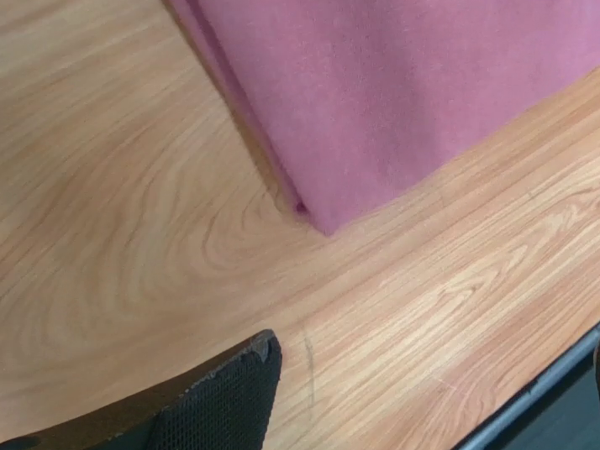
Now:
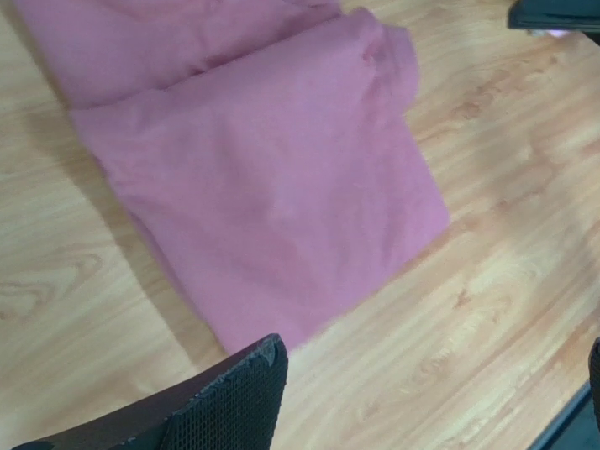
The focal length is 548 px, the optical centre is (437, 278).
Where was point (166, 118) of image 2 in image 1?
out of view
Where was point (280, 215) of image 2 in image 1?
out of view
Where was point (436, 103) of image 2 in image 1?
out of view
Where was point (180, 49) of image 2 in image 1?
out of view
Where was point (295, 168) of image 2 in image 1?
out of view
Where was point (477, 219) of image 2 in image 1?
out of view
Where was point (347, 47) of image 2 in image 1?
out of view
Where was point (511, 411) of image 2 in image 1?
out of view
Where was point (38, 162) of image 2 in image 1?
out of view
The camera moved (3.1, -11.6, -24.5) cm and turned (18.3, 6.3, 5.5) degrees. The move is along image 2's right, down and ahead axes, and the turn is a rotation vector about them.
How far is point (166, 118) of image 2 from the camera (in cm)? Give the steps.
Match in image 1: out of view, so can't triangulate
Depth by eye ≈ 32.6 cm
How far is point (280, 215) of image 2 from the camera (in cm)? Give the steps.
Match in image 1: out of view, so can't triangulate
Depth by eye ≈ 39.9 cm
